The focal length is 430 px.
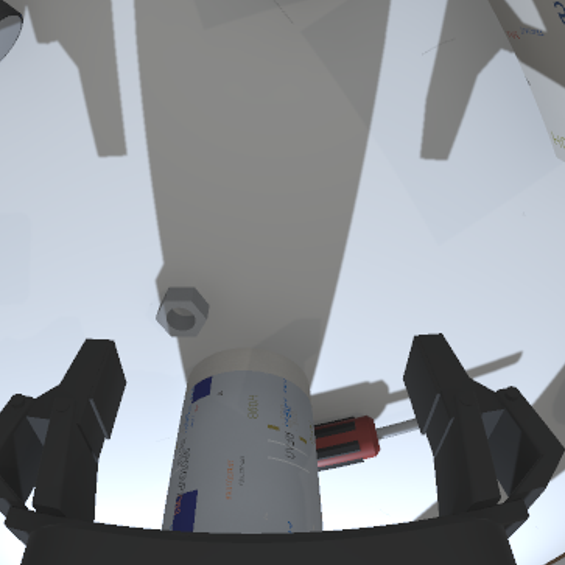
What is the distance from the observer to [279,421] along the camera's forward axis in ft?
0.551

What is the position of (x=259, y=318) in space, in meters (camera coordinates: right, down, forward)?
(-0.010, 0.016, 0.190)

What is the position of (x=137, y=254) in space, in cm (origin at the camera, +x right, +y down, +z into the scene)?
(-5.9, -1.1, 17.0)

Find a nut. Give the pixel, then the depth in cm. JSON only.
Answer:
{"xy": [179, 321], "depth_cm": 18.4}

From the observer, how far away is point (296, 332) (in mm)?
195

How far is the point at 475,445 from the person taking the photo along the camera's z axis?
9.5 centimetres

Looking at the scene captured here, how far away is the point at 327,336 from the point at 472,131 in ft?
0.357

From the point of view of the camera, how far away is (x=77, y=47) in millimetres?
122

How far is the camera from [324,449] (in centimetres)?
21.4

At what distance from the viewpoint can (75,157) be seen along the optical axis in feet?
0.477

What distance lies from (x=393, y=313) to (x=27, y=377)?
0.653 feet

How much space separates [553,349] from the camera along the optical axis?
21.3 centimetres

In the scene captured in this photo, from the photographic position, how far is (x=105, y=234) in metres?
0.164

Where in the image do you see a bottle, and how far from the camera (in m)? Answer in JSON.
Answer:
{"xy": [245, 449], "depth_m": 0.152}

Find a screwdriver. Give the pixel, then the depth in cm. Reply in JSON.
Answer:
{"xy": [354, 439], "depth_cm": 21.2}
